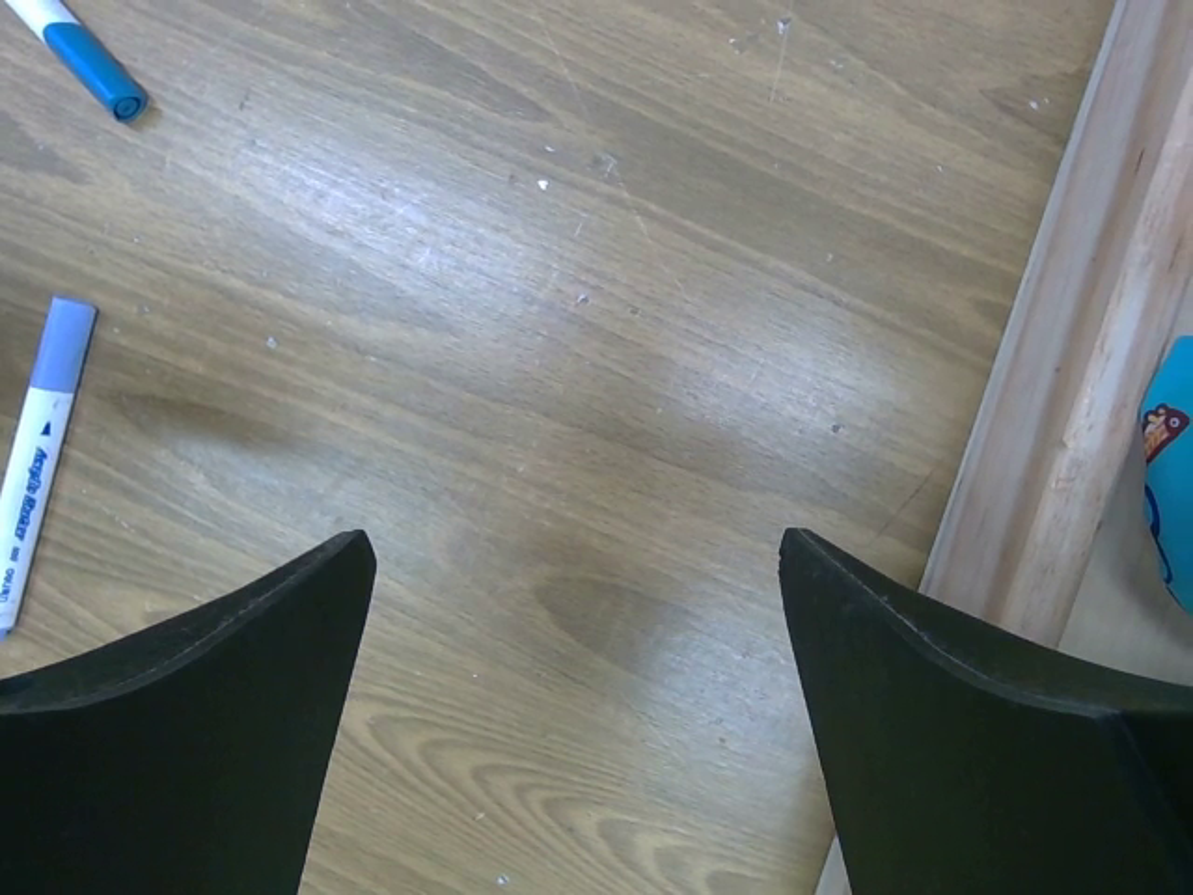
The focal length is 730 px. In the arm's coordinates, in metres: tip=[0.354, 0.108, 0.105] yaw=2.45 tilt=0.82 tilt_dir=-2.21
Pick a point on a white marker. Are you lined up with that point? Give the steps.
White marker: pixel (56, 377)
Where the gripper would land if it went straight down: (598, 496)
Gap right in the picture ≈ -0.177 m
Gap up in the picture ≈ 0.040 m
Picture right, in the arm's axes = (cos(yaw), sin(yaw)) = (cos(2.45), sin(2.45)) = (-0.770, 0.638)
Picture up, in the arm's axes = (-sin(yaw), cos(yaw)) = (-0.638, -0.770)
Move = gap right × picture right + gap up × picture up = -0.177 × (-0.770, 0.638) + 0.040 × (-0.638, -0.770) = (0.111, -0.144) m
Goal = tip + move = (0.354, 0.108) + (0.111, -0.144) = (0.465, -0.036) m
Distance to move = √(0.111² + (-0.144)²) = 0.182 m
Lined up (within 0.02 m)? 0.182 ≥ 0.02, so no
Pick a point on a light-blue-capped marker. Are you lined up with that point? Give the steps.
Light-blue-capped marker: pixel (88, 56)
Where the gripper would land if it went straight down: (598, 496)
Gap right in the picture ≈ -0.159 m
Gap up in the picture ≈ 0.140 m
Picture right, in the arm's axes = (cos(yaw), sin(yaw)) = (cos(2.45), sin(2.45)) = (-0.770, 0.638)
Picture up, in the arm's axes = (-sin(yaw), cos(yaw)) = (-0.638, -0.770)
Move = gap right × picture right + gap up × picture up = -0.159 × (-0.770, 0.638) + 0.140 × (-0.638, -0.770) = (0.033, -0.209) m
Goal = tip + move = (0.354, 0.108) + (0.033, -0.209) = (0.387, -0.101) m
Distance to move = √(0.033² + (-0.209)²) = 0.212 m
Lined up (within 0.02 m)? 0.212 ≥ 0.02, so no
